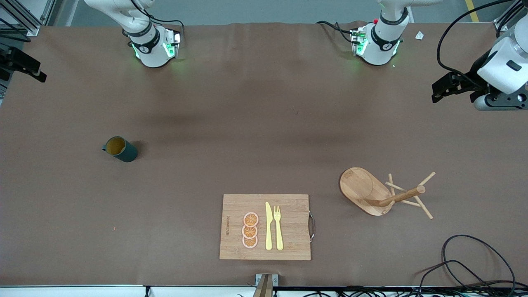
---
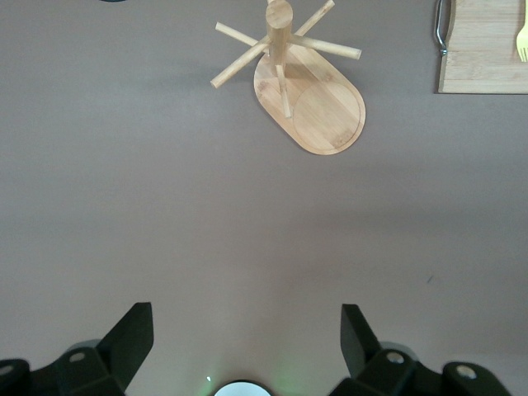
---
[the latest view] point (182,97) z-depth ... 575 millimetres.
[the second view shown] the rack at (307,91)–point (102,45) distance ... 370 millimetres.
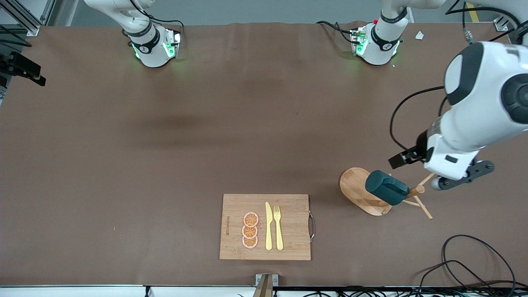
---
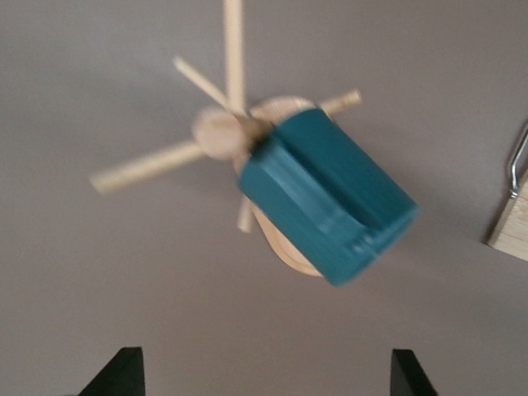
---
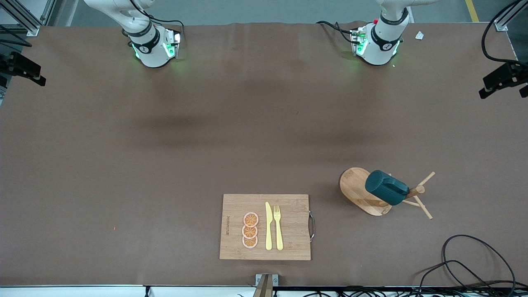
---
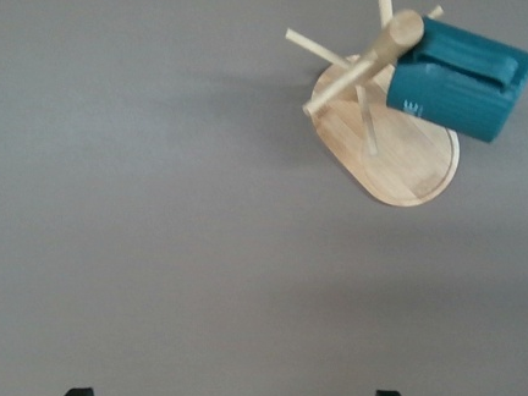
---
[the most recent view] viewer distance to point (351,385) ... 656 millimetres.
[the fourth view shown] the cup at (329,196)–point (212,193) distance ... 303 millimetres.
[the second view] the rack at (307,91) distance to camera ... 557 millimetres.
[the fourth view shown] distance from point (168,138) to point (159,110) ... 33 millimetres.
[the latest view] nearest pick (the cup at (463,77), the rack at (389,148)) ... The cup.
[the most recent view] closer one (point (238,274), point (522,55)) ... Point (522,55).
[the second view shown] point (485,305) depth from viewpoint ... 652 millimetres.
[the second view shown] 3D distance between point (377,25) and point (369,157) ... 223 millimetres.
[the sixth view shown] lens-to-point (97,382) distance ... 657 millimetres.
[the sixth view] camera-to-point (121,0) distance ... 627 millimetres.
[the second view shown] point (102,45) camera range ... 558 millimetres.
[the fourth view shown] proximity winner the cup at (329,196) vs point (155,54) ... The cup at (329,196).
